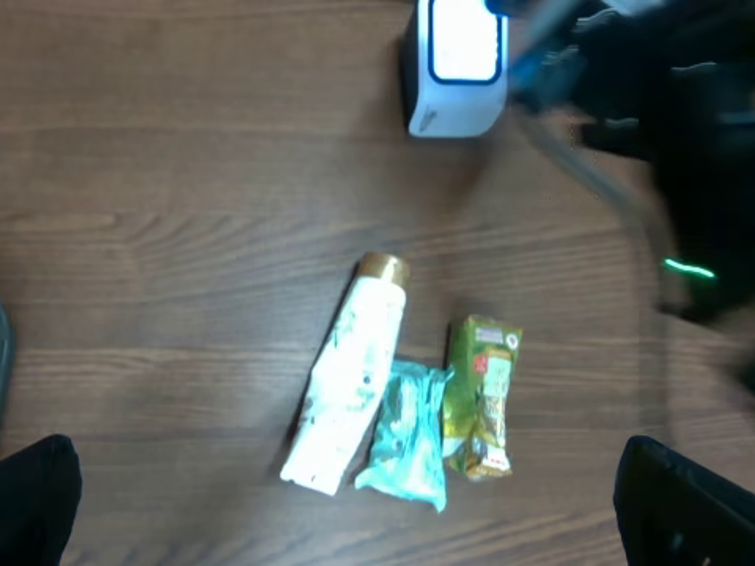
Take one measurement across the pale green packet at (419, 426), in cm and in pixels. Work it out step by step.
Physical span ≈ 11.3 cm
Endpoints: (399, 497), (436, 370)
Span in the image = √((436 − 399)² + (497 − 370)²) = 132 px
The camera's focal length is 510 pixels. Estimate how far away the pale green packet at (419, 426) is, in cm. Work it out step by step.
Distance = focal length × physical span ÷ span in the image = 510 × 11.3 ÷ 132 = 43.7 cm
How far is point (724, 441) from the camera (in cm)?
51.5
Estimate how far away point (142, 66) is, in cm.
49.9
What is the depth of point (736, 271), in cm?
21.3
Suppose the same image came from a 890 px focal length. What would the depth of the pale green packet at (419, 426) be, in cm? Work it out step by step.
Distance = focal length × physical span ÷ span in the image = 890 × 11.3 ÷ 132 = 76.2 cm
